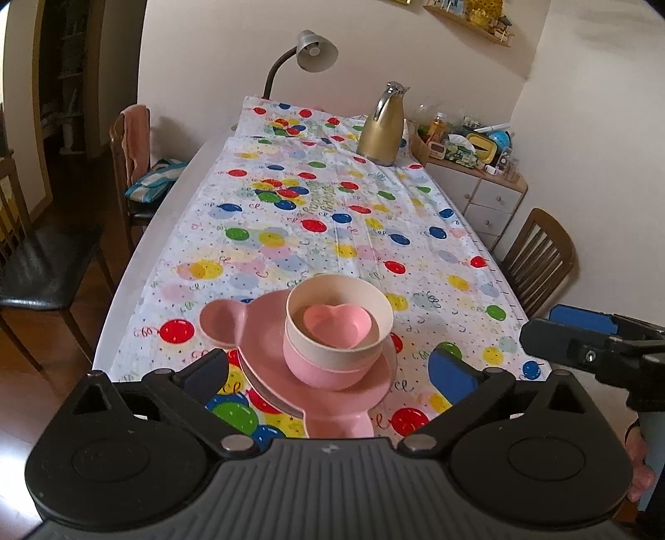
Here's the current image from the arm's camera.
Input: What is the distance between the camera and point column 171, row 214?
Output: roughly 21.9 inches
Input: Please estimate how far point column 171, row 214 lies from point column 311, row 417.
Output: roughly 18.9 inches
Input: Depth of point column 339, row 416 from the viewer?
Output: roughly 12.1 inches
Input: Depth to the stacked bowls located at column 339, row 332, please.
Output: roughly 13.8 inches
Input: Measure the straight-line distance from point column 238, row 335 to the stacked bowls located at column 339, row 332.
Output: roughly 4.6 inches
